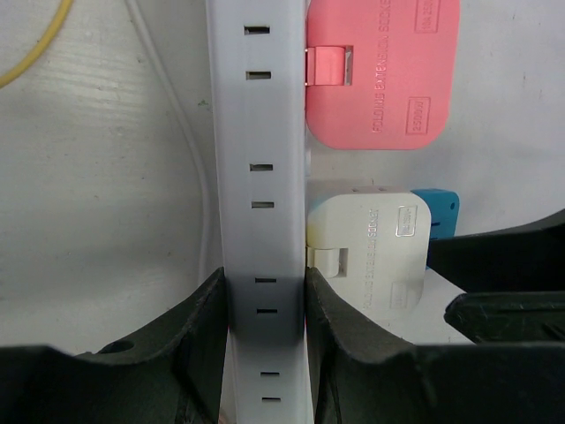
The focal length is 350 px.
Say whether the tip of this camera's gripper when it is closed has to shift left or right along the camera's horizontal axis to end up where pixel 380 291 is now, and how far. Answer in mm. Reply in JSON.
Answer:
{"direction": "right", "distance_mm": 52}

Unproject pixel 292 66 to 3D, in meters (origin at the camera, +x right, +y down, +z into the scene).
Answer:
(0.001, -0.046, 0.105)

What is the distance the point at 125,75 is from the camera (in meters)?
0.148

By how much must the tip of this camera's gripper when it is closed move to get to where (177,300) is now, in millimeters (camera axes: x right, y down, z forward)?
(-51, 22, 37)

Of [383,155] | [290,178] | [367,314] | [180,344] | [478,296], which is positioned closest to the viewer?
[180,344]

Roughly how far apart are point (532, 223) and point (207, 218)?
0.201 meters

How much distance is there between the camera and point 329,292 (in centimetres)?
11.1

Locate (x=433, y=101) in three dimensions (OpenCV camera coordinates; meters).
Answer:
(0.057, -0.044, 0.133)

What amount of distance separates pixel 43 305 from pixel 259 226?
110 mm

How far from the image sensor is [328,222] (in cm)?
14.8

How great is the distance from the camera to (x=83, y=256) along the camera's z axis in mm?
155

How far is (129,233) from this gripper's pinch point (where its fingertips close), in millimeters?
71

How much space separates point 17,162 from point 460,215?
323mm

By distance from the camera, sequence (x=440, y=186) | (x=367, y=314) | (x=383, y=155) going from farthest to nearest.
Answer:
(x=440, y=186) → (x=383, y=155) → (x=367, y=314)

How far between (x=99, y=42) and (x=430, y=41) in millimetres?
132

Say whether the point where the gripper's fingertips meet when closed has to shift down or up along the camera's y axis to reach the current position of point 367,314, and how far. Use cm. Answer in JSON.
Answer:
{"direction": "down", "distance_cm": 2.3}

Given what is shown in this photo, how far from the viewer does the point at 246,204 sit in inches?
4.56

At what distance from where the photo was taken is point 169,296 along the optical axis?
182 millimetres

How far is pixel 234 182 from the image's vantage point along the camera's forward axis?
11.4 cm

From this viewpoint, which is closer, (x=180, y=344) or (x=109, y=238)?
(x=180, y=344)

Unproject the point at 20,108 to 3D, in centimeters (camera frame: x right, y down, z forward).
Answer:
(-10.3, -4.1, 13.1)

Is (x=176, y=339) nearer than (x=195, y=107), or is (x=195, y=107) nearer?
(x=176, y=339)

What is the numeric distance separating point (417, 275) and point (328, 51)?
106mm

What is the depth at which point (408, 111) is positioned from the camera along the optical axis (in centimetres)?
13.4

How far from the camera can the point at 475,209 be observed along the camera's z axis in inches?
12.97

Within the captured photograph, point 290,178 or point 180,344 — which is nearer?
point 180,344

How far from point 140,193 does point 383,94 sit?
11.6 cm
